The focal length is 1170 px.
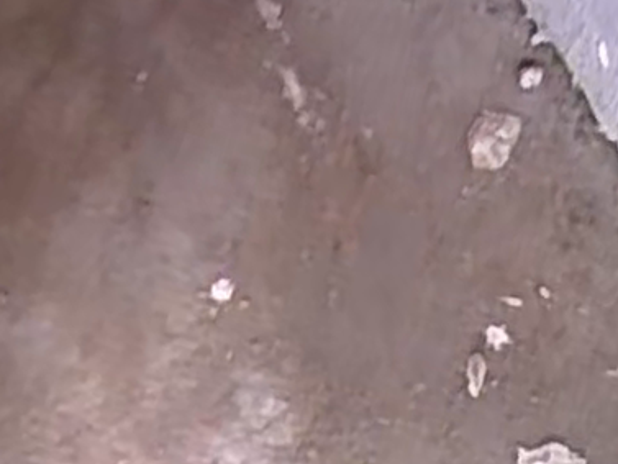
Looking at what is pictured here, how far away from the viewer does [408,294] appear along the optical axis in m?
0.635

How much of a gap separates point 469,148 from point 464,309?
10.2 cm

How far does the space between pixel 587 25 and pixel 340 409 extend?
250 millimetres

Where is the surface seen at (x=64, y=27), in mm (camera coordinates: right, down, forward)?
(-146, -123, 722)

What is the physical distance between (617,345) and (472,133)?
0.151m

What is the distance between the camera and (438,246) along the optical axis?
649 mm

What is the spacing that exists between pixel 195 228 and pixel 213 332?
0.063 m

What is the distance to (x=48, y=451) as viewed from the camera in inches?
23.89

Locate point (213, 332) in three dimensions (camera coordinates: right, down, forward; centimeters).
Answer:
(-5.1, 5.3, 63.3)

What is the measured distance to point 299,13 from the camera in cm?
73.3

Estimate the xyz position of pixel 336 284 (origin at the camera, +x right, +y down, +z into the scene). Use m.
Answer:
(0.015, 0.029, 0.643)

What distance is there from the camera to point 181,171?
0.678 metres

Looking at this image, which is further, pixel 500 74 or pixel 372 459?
pixel 500 74

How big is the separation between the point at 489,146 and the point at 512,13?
0.329ft

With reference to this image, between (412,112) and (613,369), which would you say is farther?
(412,112)

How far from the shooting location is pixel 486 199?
66.4cm

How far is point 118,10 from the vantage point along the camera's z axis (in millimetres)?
728

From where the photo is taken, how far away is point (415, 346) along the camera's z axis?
24.40 inches

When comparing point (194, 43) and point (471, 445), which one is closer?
point (471, 445)

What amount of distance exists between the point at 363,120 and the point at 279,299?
0.123 metres

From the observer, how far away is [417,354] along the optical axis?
2.025 ft

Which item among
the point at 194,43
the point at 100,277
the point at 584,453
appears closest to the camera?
the point at 584,453

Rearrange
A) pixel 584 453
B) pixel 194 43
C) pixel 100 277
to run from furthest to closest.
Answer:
1. pixel 194 43
2. pixel 100 277
3. pixel 584 453
